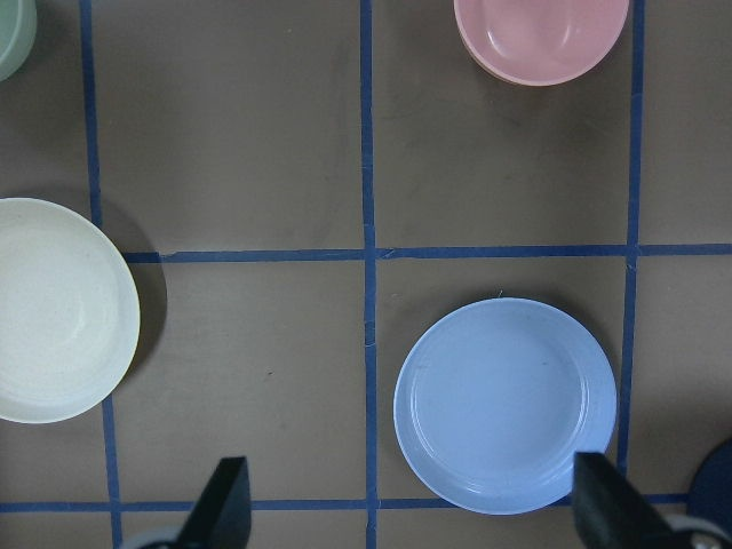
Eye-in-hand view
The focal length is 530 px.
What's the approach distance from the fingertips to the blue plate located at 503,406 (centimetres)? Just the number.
32.7
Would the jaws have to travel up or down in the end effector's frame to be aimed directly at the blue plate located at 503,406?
down
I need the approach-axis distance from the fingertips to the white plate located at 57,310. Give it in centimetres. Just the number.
31.3
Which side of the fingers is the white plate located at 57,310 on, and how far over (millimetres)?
left by 293
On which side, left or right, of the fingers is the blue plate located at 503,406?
right
